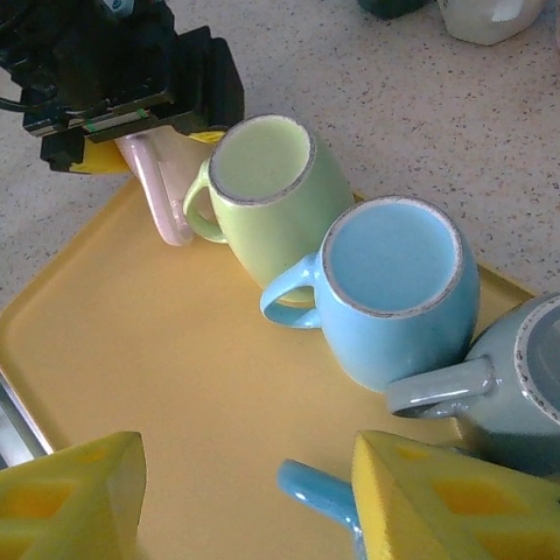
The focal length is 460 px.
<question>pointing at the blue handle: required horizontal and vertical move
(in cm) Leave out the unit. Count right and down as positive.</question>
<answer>3.0, 9.0</answer>
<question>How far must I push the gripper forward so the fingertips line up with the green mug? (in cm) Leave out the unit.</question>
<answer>14.9</answer>
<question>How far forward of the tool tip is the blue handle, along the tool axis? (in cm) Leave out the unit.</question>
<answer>6.6</answer>
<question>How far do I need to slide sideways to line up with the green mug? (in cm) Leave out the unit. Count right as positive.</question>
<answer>1.5</answer>
